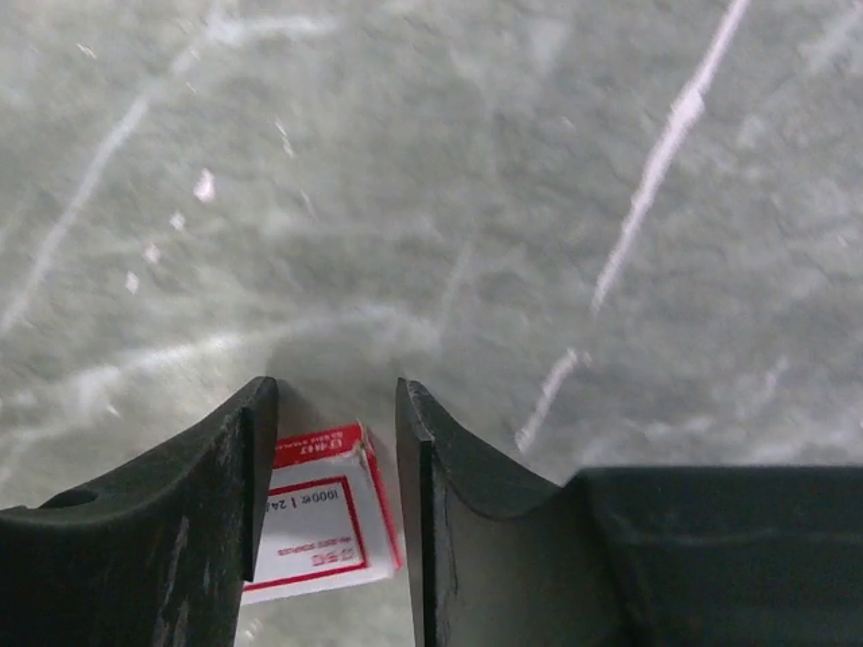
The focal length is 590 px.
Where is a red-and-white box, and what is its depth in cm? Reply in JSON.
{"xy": [329, 545], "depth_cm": 15.4}
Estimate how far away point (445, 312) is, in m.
0.149
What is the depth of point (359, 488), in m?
0.152
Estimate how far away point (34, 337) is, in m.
0.150
